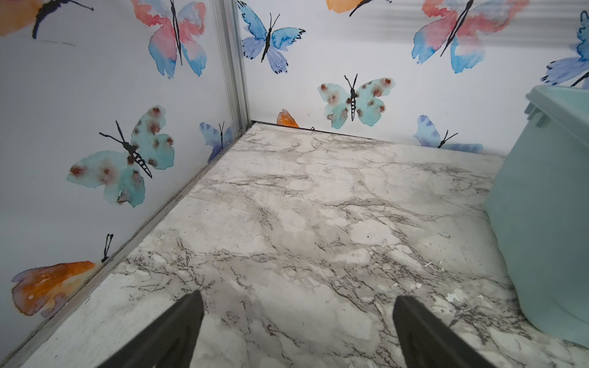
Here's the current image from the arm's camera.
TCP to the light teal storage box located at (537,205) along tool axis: 9 cm
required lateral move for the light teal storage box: right
